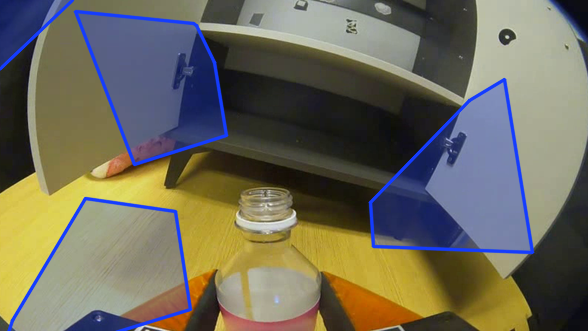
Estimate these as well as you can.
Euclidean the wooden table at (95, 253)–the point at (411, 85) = 542 mm
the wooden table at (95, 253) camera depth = 185 mm
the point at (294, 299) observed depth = 100 mm
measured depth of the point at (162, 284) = 190 mm
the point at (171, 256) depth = 230 mm
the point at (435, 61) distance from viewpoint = 432 mm
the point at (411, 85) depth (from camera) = 354 mm
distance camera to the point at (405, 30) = 504 mm
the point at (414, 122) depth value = 479 mm
